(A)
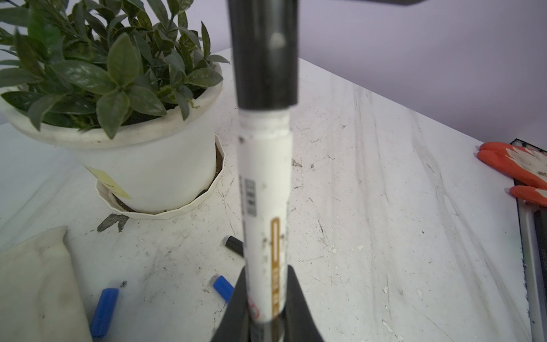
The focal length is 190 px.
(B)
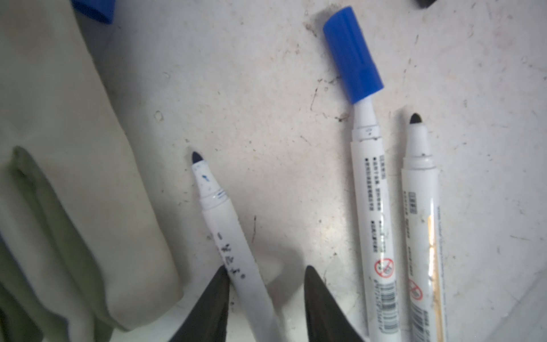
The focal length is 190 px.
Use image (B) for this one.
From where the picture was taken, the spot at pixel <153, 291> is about 3.4 inches away.
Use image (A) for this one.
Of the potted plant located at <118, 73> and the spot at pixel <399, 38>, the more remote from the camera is the spot at pixel <399, 38>.
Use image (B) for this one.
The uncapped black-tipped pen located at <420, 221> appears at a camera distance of 3.4 inches.
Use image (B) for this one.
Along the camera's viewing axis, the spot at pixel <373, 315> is 3.6 inches out.
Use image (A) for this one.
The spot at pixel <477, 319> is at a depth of 8.3 inches.
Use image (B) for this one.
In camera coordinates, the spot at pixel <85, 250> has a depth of 3.1 inches.
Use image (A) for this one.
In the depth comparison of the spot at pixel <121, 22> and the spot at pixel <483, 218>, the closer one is the spot at pixel <121, 22>.
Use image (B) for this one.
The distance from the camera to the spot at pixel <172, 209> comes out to 3.6 inches.
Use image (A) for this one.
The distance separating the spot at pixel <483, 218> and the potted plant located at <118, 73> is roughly 18.2 inches.
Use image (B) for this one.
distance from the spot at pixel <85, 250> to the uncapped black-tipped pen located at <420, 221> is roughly 5.7 inches
